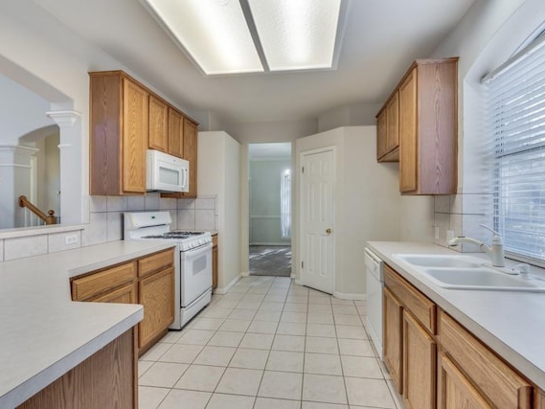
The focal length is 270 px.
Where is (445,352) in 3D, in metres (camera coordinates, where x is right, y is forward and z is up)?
(0.69, 1.07, -0.59)

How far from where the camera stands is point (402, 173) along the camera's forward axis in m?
2.38

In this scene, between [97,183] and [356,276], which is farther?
[356,276]

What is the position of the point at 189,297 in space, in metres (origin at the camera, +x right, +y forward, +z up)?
(-0.83, 2.77, -0.94)

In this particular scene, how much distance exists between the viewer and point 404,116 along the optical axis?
2.28 metres

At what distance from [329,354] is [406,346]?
0.85 metres

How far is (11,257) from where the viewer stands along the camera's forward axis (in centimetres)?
173

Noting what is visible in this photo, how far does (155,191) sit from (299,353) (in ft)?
7.03

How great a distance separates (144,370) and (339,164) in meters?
2.90

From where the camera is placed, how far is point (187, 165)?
3.37m

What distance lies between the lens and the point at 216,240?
3672mm

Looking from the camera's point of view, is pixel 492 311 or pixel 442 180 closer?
pixel 492 311

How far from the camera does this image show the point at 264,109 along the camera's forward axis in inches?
156

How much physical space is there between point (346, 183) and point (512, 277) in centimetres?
222

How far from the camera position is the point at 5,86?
3272mm

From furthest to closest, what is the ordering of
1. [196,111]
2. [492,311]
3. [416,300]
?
[196,111] > [416,300] > [492,311]

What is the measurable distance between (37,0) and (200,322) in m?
2.88

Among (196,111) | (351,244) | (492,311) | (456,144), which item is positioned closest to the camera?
(492,311)

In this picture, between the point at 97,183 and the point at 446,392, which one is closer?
the point at 446,392

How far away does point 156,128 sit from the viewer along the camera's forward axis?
9.27 feet

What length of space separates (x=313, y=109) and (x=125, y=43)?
2432 millimetres

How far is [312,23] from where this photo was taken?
1.93m

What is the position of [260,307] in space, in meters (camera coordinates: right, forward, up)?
(-0.14, 3.19, -1.21)
